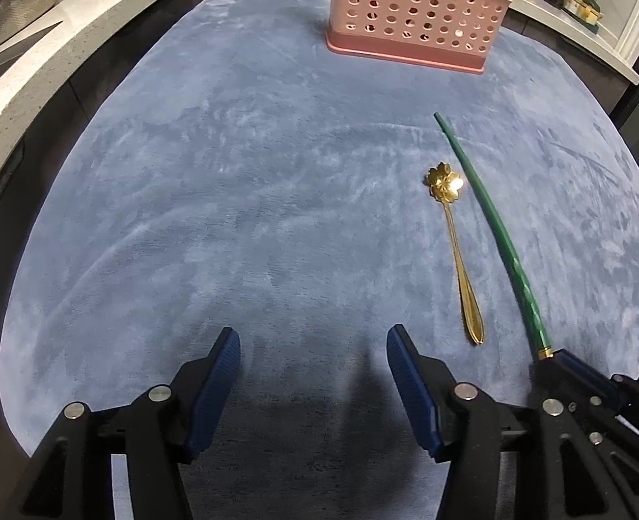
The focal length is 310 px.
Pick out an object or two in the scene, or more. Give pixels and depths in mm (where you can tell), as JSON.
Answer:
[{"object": "chopstick", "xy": [495, 229], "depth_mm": 189}, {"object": "blue mat", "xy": [260, 172], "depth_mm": 195}, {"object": "spoon", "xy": [454, 250], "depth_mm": 181}, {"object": "basket", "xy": [411, 16], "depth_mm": 222}, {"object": "metal bowl", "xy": [18, 10]}, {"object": "white counter", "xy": [4, 85]}]

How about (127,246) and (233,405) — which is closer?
(233,405)

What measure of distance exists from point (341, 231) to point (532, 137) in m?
0.232

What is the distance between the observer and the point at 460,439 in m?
0.062

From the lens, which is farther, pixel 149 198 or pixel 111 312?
pixel 149 198

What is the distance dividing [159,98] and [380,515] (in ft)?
1.126

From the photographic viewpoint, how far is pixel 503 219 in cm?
19.4

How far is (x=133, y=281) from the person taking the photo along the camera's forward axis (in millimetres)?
159

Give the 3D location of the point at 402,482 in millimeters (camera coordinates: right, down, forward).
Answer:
(42, 112, 125)

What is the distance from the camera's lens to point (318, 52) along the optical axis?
0.266 metres

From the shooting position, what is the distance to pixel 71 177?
0.189 metres

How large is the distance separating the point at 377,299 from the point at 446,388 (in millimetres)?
87

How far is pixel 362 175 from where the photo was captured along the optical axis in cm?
19.9

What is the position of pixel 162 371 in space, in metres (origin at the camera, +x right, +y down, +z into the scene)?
(-0.081, 0.059, 0.141)

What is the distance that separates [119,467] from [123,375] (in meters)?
0.055

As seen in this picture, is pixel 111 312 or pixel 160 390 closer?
pixel 160 390

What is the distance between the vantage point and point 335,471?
5.01 inches

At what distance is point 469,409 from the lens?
0.069 m
